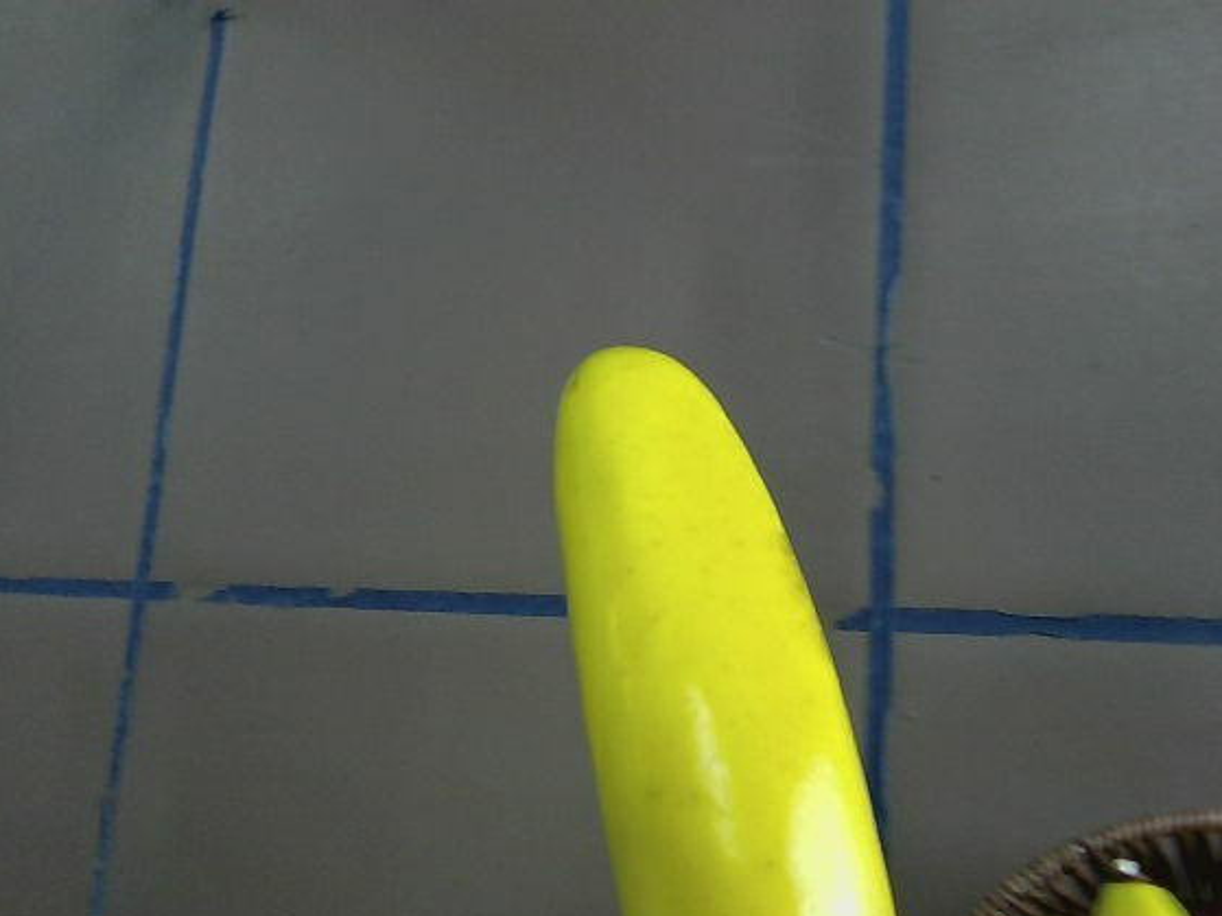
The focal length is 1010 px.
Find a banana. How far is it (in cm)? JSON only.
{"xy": [750, 873], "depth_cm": 12.6}
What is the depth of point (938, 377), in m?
0.42
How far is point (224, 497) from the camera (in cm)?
54.3
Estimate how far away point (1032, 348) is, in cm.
40.4
